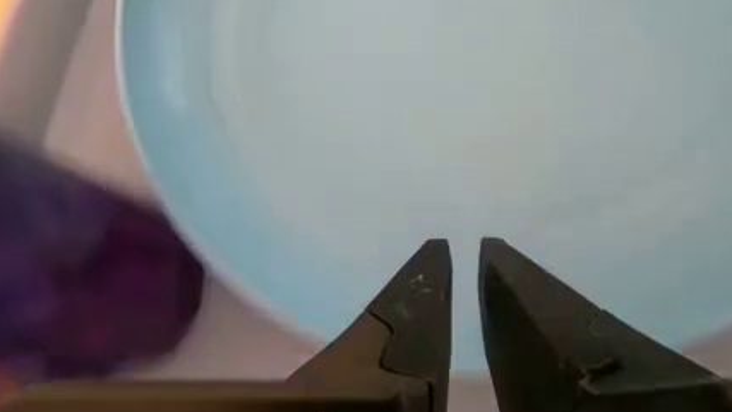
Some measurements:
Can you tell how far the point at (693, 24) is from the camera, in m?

0.154 meters

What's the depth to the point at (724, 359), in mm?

141 millimeters

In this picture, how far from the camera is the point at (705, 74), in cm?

14.9 centimeters

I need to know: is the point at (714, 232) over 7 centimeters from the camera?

Yes

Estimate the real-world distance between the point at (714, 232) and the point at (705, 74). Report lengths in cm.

4.8 centimeters

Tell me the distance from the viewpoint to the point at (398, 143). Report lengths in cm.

17.6 centimeters

